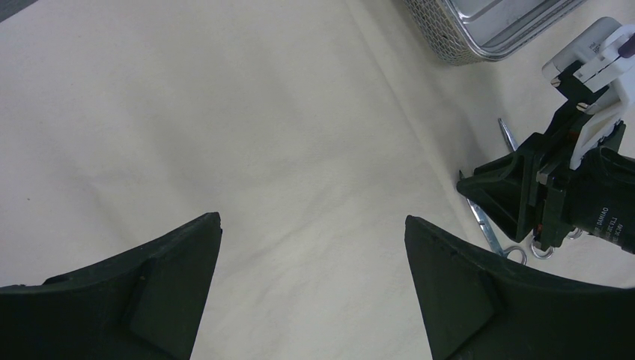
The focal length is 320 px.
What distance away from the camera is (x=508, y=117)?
1.092 ft

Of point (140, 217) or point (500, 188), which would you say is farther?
point (140, 217)

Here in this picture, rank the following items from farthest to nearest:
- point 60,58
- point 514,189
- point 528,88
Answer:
point 528,88 → point 60,58 → point 514,189

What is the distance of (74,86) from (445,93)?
0.352 m

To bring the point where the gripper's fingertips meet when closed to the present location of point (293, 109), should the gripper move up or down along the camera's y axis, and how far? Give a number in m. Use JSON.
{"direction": "up", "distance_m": 0.087}

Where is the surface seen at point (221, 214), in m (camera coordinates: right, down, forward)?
(-0.094, 0.032, 0.319)

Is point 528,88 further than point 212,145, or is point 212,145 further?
point 528,88

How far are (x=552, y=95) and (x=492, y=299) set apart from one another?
1.146 ft

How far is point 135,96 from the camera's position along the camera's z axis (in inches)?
11.73

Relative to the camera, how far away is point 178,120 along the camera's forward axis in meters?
0.304

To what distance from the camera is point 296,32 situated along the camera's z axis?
0.304m

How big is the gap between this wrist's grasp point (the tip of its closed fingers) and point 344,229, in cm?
18.8

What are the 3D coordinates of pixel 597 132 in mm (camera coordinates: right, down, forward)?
(174, -31, 199)

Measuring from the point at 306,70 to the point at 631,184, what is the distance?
25.6 cm

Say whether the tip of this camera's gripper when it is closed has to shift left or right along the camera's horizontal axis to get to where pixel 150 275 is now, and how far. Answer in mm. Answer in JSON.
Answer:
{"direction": "left", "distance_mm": 42}

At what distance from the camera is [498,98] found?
32.9 cm

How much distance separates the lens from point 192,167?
0.311m

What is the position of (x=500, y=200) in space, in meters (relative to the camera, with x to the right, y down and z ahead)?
(0.162, 0.016, 0.284)

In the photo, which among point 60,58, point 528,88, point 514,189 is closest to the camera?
point 514,189

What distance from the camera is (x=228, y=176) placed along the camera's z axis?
315 millimetres

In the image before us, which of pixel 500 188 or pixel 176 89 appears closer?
pixel 500 188

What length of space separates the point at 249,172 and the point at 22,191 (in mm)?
212

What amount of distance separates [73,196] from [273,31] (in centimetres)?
24.6

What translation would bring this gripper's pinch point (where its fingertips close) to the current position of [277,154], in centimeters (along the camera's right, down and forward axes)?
(-3.6, -4.4, 16.7)

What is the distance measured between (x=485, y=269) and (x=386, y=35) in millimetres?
283

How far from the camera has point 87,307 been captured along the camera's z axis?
0.207 feet

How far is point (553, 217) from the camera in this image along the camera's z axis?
0.225m
